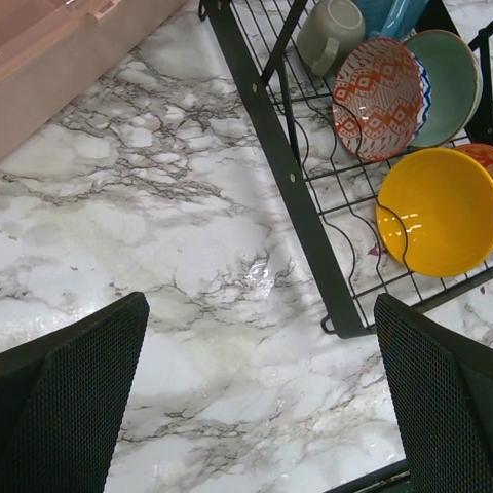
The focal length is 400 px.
> To head to the red-patterned bowl at (x=376, y=92), should the yellow bowl at (x=445, y=199) move down or up in the image? Format: JSON
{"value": "up"}
> Quick check: is the hand left or right of the yellow bowl at (x=445, y=199) in the frame? Format: JSON
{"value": "left"}
> Should the robot shift its gripper right or left to close the space between the gripper and the red-patterned bowl at (x=376, y=92)? Format: JSON
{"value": "right"}
> Does moving the gripper forward 600mm result in the fingertips stopping short of the red-patterned bowl at (x=376, y=92)? Format: JSON
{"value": false}
> Would the fingertips stop short of the yellow bowl at (x=445, y=199) with the gripper advancing 100mm? Format: JSON
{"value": true}
